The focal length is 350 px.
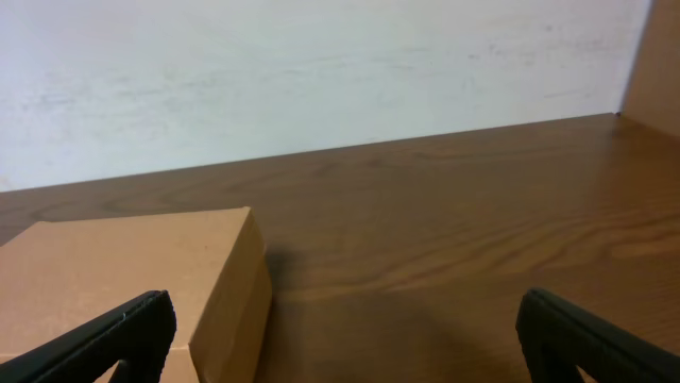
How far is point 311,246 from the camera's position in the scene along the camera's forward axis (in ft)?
1.279

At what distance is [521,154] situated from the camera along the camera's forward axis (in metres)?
0.529

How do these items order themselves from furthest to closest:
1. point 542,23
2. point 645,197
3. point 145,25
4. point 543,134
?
point 543,134
point 542,23
point 145,25
point 645,197

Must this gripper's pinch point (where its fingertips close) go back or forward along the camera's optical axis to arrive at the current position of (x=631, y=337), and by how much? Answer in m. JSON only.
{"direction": "back", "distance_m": 0.028}

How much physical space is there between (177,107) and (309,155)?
231 millimetres

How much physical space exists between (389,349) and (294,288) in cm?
10.9

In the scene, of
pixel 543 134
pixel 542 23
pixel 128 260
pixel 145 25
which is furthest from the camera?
pixel 543 134

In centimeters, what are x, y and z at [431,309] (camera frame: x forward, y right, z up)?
(29.9, 8.3, -10.3)

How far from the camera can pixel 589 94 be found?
611 millimetres

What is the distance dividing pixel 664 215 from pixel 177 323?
0.484 meters

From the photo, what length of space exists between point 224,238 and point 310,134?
387mm

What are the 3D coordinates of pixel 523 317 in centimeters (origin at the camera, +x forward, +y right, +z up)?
(9.4, 5.1, -3.5)

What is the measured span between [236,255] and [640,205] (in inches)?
17.57

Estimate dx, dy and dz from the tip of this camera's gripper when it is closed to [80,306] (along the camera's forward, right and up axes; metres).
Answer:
(0.106, -0.151, -0.034)

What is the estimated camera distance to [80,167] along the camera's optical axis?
1.999 feet

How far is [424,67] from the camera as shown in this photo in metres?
0.566

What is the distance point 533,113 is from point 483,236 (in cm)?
36.8

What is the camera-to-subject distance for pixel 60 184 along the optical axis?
2.039ft

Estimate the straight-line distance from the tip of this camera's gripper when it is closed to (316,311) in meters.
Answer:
0.228

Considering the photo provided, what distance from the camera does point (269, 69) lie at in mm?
549

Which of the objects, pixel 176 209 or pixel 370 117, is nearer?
pixel 176 209

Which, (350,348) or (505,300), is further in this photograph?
(505,300)

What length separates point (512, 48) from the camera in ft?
1.844

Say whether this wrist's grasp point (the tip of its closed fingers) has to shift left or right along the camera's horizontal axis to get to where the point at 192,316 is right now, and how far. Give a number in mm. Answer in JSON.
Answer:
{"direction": "left", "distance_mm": 78}

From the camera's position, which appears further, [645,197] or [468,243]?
[645,197]

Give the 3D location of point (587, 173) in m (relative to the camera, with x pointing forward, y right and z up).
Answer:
(0.464, 0.339, 0.022)

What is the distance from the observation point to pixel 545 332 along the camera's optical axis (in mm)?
84
